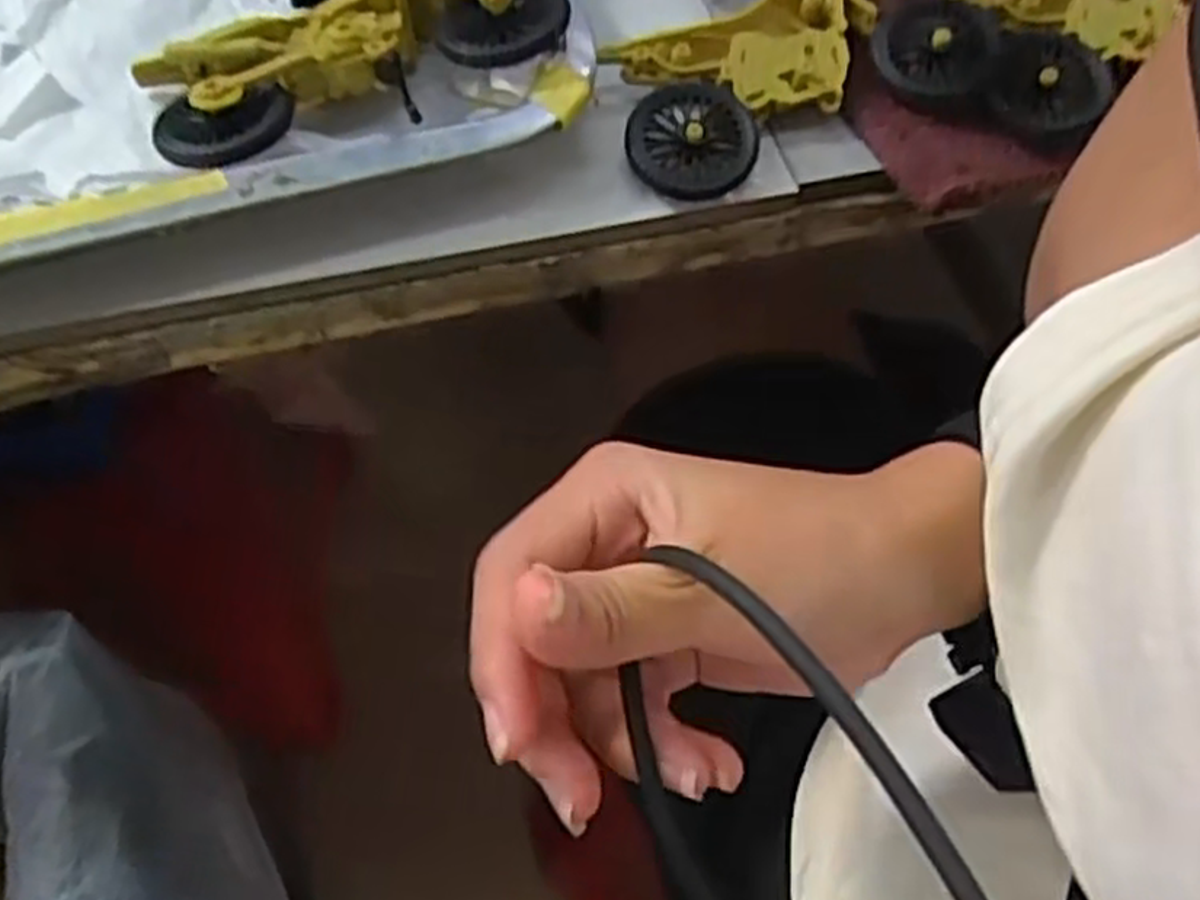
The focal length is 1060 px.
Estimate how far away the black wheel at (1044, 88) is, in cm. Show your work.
Edges: (989, 89), (1116, 89)
True span ~ 3.9 cm
Apparent span = 1116 - 989 = 127 px
Depth = focal length * true span / apparent span = 1060 * 3.9 / 127 = 32.6 cm
